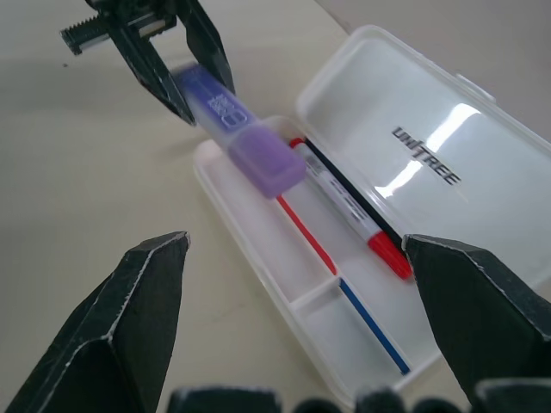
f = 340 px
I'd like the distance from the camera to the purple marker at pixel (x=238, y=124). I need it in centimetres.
about 20.6 centimetres
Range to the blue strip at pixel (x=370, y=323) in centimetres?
about 19.3 centimetres
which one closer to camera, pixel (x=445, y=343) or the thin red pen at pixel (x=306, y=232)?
pixel (x=445, y=343)
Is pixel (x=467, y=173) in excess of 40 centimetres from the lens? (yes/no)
no
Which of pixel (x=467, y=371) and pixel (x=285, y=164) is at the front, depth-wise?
pixel (x=467, y=371)
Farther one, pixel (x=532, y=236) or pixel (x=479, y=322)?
pixel (x=532, y=236)
